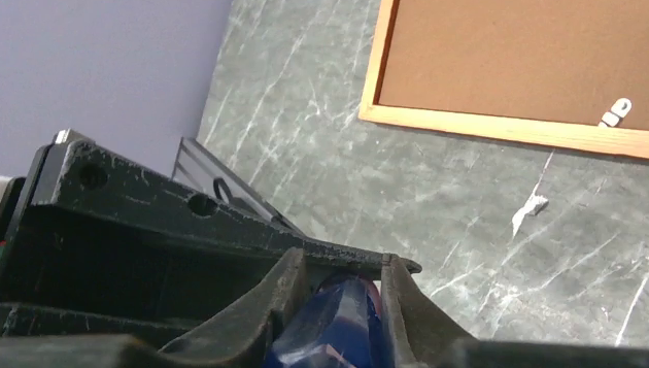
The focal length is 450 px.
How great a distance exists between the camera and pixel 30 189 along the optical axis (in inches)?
5.42

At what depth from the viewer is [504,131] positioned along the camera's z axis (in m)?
0.279

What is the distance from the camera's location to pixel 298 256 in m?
0.138

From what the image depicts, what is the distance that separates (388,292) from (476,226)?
0.738 ft

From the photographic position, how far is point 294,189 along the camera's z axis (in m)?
0.482

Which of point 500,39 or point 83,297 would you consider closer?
point 83,297

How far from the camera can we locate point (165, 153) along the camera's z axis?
27.64 inches

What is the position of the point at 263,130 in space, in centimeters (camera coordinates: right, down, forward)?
(-7.1, -6.3, 54.3)

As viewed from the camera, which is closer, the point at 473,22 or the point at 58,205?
the point at 58,205

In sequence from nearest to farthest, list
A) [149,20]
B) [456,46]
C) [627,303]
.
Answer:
[627,303] → [456,46] → [149,20]

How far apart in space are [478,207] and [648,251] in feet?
0.356

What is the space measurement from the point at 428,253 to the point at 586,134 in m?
0.145

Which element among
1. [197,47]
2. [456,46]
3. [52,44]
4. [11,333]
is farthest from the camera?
[197,47]

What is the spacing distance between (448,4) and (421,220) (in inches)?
6.47

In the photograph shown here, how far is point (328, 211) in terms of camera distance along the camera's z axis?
436 mm

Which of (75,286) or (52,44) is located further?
(52,44)

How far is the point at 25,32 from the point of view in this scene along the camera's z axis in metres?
0.554

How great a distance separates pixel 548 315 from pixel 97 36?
0.599 metres

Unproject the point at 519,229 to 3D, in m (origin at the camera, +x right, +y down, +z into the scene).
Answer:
(0.129, 0.030, 0.284)

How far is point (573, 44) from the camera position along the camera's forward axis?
10.17 inches

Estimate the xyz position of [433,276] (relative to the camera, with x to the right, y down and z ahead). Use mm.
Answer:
(83, 71, 334)

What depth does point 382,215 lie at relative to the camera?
380 millimetres

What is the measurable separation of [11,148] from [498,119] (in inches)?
23.03
